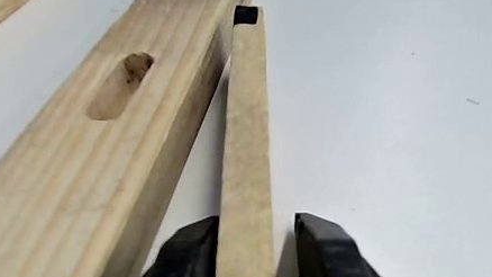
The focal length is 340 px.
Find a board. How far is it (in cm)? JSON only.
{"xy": [47, 243], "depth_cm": 7.6}
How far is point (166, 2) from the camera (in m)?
0.136
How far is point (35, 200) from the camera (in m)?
0.083
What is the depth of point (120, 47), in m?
0.119
